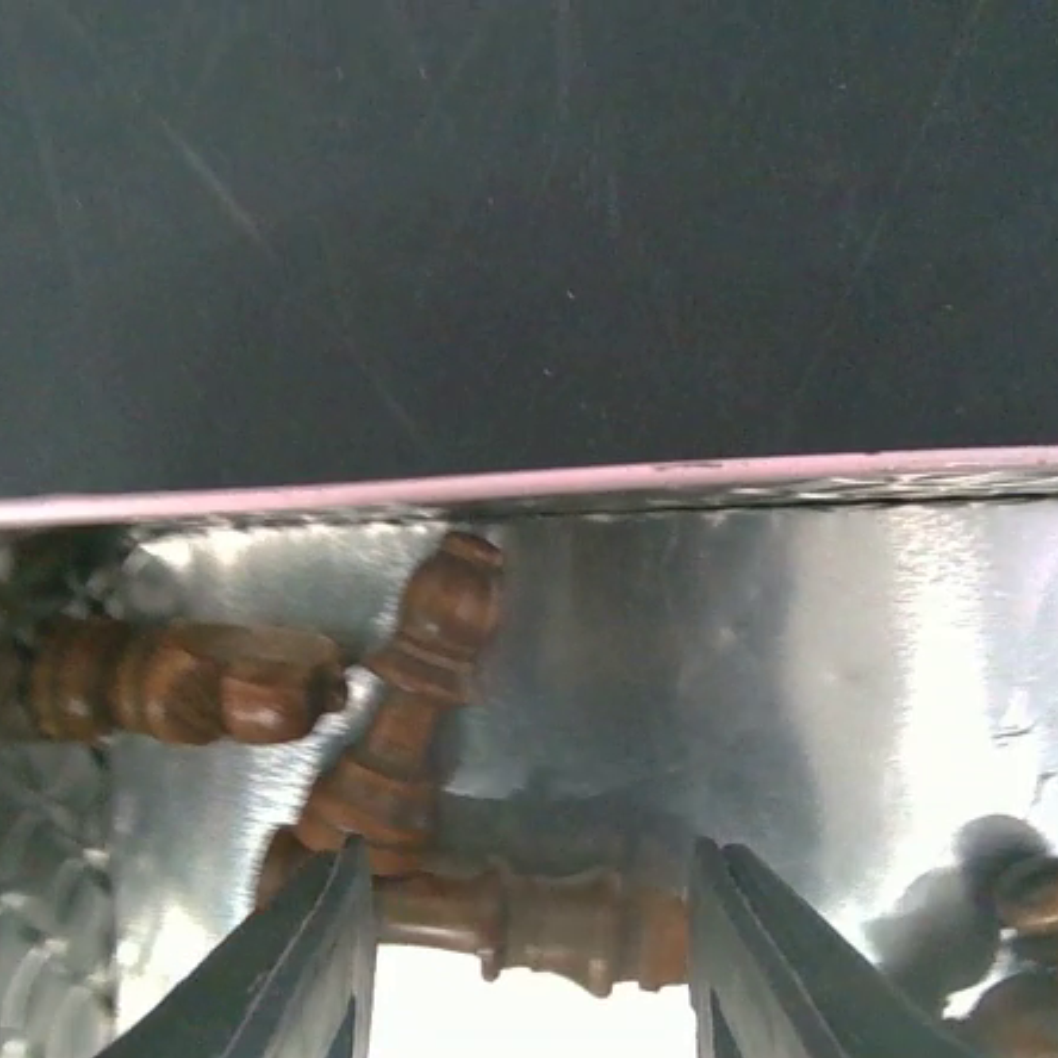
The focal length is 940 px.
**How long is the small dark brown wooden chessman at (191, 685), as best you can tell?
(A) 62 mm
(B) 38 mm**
B

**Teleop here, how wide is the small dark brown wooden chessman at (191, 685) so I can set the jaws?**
15 mm.

